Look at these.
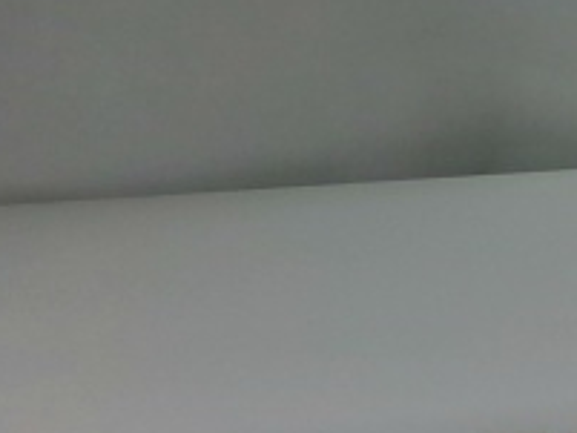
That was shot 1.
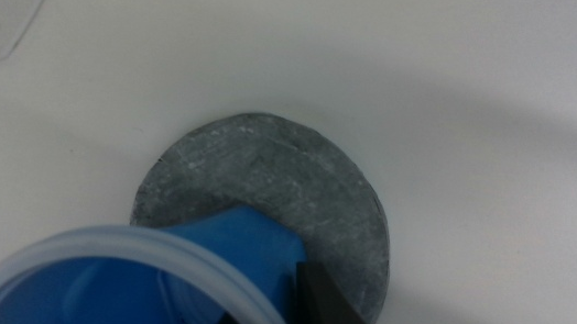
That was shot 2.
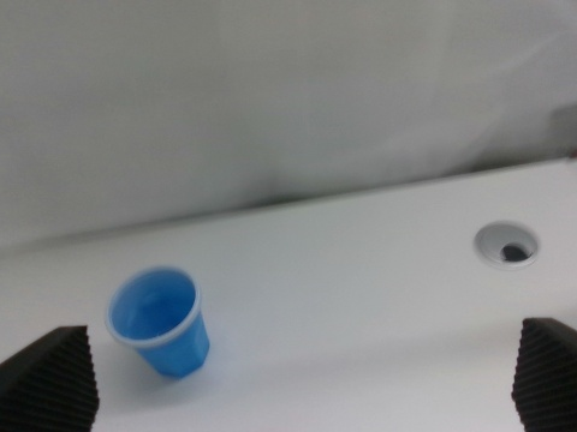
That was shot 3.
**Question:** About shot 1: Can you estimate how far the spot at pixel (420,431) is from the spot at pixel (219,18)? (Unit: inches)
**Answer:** 9.5 inches

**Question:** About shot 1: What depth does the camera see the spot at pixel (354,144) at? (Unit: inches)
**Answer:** 24.3 inches

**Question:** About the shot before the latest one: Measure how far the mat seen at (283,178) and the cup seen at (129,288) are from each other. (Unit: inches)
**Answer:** 2.4 inches

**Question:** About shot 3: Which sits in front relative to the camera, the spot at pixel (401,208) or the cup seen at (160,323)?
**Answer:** the cup seen at (160,323)

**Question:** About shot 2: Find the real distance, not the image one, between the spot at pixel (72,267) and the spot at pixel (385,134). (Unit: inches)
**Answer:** 4.1 inches

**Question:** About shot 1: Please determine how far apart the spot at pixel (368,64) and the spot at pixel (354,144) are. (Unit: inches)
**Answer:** 1.6 inches

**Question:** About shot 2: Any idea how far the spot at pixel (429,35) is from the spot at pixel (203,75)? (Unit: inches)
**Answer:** 2.8 inches

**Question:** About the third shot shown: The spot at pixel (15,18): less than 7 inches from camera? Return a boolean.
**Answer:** false

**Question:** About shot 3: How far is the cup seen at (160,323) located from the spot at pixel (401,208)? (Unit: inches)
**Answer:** 10.3 inches

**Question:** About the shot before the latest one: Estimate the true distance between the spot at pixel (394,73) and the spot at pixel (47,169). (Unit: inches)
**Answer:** 5.0 inches

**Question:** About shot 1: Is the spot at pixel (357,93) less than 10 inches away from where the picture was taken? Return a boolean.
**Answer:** false

